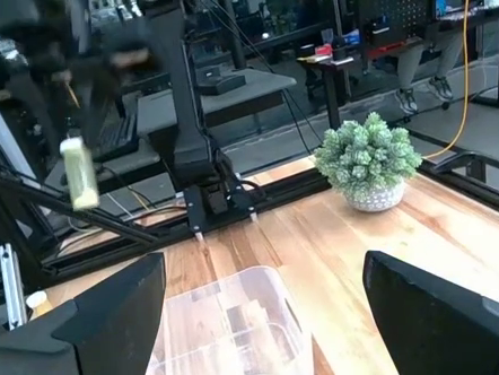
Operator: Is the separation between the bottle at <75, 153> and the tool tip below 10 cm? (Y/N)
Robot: N
